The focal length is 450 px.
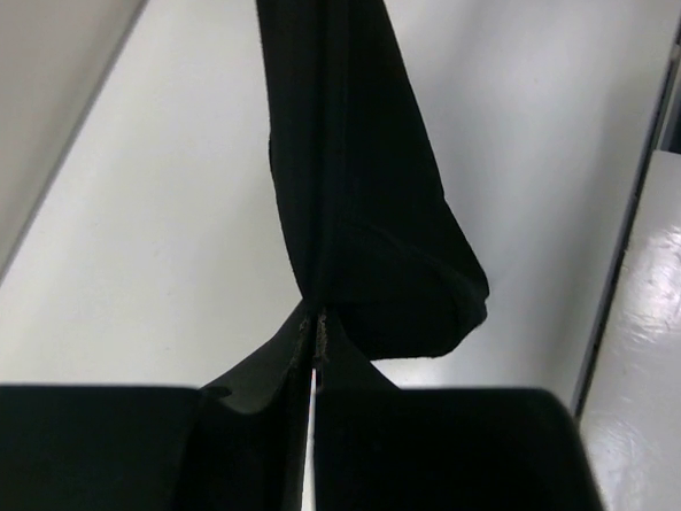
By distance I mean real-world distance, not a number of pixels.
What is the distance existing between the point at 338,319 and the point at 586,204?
0.419 metres

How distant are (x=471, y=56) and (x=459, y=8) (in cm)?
7.3

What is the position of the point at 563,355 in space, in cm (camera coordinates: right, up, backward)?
(20.8, -9.3, -42.2)

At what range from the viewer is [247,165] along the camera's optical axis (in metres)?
0.558

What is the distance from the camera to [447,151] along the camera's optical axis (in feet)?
1.648

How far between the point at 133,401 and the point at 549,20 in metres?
0.616

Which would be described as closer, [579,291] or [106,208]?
[579,291]

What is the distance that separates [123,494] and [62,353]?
0.624 metres

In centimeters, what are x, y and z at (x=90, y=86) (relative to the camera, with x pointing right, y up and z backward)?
(-36.9, 24.9, -65.3)

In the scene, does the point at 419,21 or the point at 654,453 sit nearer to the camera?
the point at 654,453

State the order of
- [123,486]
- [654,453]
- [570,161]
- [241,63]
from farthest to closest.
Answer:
[241,63], [570,161], [654,453], [123,486]

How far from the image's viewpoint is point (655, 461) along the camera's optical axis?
0.381m

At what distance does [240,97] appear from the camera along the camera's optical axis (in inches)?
23.24

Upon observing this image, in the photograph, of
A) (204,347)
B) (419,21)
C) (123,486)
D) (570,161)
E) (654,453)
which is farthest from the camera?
(419,21)

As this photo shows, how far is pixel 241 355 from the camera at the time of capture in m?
0.494

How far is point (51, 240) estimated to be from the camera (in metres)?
0.599

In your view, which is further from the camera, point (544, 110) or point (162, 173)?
point (162, 173)

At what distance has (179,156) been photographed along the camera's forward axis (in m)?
0.587

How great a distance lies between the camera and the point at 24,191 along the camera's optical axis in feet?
1.988

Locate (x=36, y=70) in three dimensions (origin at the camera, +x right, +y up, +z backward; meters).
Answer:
(-0.395, 0.240, -0.573)

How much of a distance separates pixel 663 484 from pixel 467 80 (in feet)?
1.426

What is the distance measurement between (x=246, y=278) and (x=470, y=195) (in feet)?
0.869

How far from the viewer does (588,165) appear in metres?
0.463
